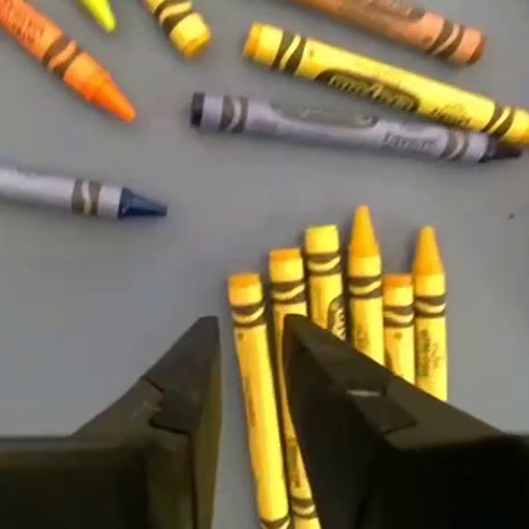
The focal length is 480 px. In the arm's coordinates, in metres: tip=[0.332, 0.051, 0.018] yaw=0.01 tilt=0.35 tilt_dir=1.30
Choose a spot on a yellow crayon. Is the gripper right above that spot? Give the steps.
Yellow crayon: pixel (294, 53)
Where the gripper would land: (239, 333)
Error right in the picture ≈ 0.013 m
Error up in the picture ≈ 0.072 m
Picture right, in the arm's axes = (cos(yaw), sin(yaw)) = (cos(0.01), sin(0.01)) = (1.000, 0.010)
Picture up, in the arm's axes = (-sin(yaw), cos(yaw)) = (-0.010, 1.000)
Move = error right × picture right + error up × picture up = 0.013 × (1.000, 0.010) + 0.072 × (-0.010, 1.000) = (0.012, 0.072) m
New position = tip + move = (0.332, 0.051) + (0.012, 0.072) = (0.344, 0.123) m
Distance to move = √(0.012² + 0.072²) = 0.073 m
Lined up (within 0.02 m)? 0.073 ≥ 0.02, so no
